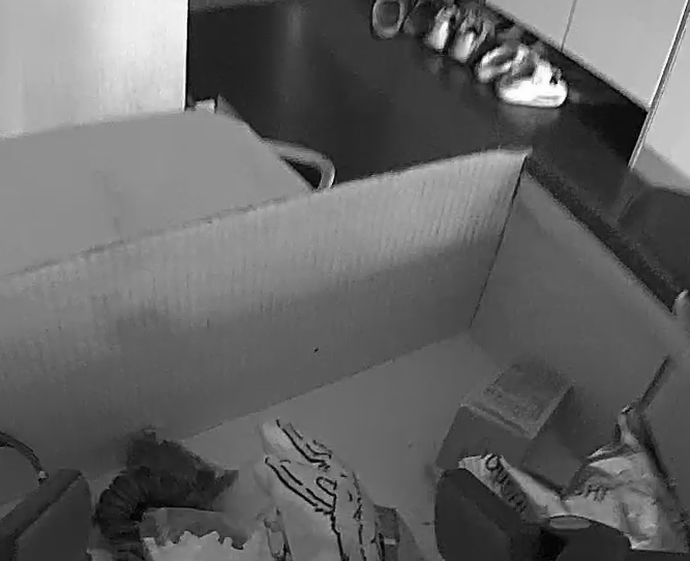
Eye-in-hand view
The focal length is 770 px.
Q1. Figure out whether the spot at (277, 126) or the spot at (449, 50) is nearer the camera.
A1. the spot at (277, 126)

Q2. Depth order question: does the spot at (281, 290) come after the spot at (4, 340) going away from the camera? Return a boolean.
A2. True

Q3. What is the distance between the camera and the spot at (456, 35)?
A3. Around 2.30 meters.

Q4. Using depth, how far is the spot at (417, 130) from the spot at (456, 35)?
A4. I'd say 0.50 meters.

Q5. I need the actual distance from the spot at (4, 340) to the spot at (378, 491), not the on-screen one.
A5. I'd say 0.16 meters.

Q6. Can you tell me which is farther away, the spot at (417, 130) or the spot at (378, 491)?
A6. My answer is the spot at (417, 130).

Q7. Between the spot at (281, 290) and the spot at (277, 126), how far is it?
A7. roughly 1.68 meters

